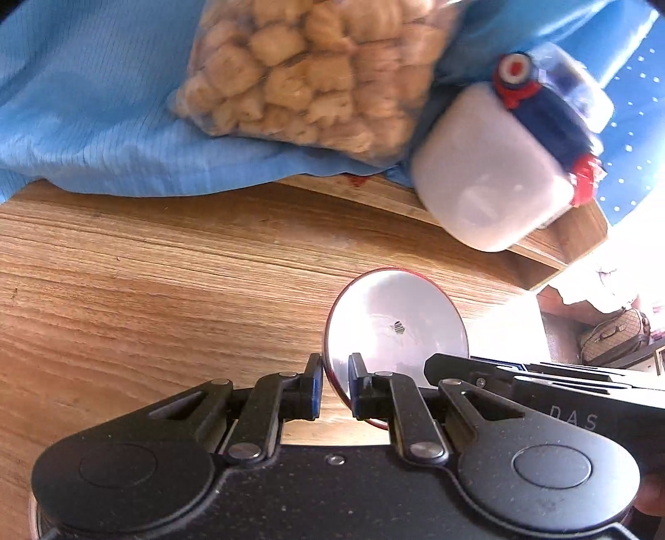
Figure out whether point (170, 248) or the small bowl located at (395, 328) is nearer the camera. small bowl located at (395, 328)
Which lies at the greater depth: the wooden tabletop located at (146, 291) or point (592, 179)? wooden tabletop located at (146, 291)
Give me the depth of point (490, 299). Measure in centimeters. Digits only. 31
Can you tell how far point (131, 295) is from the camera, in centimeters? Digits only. 18
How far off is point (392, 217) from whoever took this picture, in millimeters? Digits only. 303
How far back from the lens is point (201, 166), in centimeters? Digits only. 17
